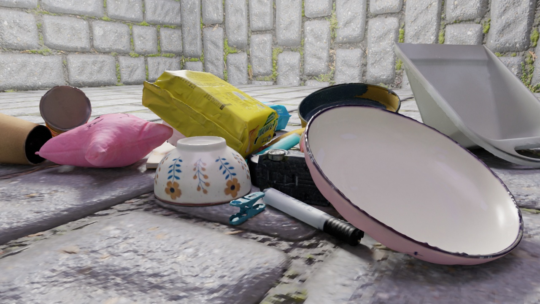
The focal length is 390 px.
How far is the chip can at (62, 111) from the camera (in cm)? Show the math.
Edge pixels: (42, 117), (88, 98)
Actual size across the view ≈ 8.6 cm
Size in the image = √((88 - 42)² + (117 - 98)²) = 50 px
Depth = focal length × actual size / size in the image = 390 × 8.6 / 50 = 67.1 cm
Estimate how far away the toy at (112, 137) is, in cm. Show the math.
Edge pixels: (43, 144), (170, 137)
Actual size across the view ≈ 17.9 cm
Size in the image = √((170 - 43)² + (144 - 137)²) = 127 px
Depth = focal length × actual size / size in the image = 390 × 17.9 / 127 = 55.0 cm
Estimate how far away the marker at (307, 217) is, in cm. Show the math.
Edge pixels: (263, 192), (360, 239)
Actual size across the view ≈ 10.3 cm
Size in the image = √((360 - 263)² + (239 - 192)²) = 108 px
Depth = focal length × actual size / size in the image = 390 × 10.3 / 108 = 37.2 cm
